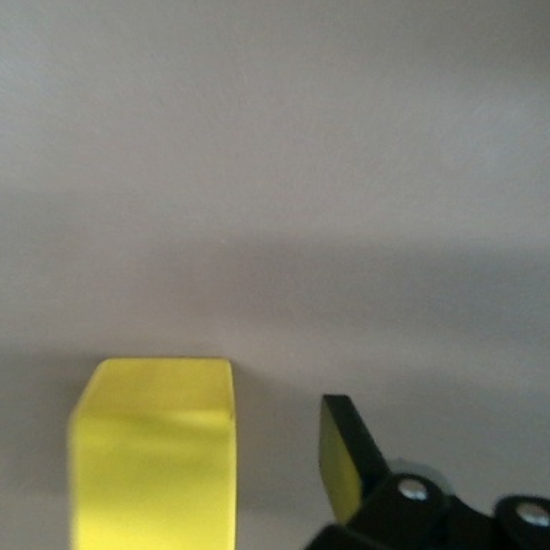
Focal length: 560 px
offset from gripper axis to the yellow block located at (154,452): 0.2 cm left, 1.2 cm down
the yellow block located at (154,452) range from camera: 16.3 cm
